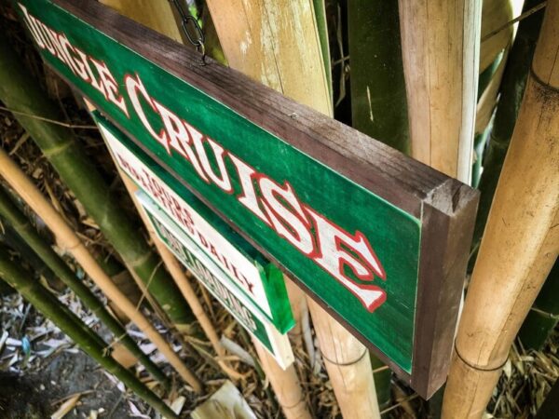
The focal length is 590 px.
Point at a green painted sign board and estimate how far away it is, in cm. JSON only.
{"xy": [205, 229], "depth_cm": 85.4}
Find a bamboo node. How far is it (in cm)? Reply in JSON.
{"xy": [477, 366], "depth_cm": 89.6}
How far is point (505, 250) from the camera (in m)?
0.73
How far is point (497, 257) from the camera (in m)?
0.75
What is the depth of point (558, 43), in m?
0.61
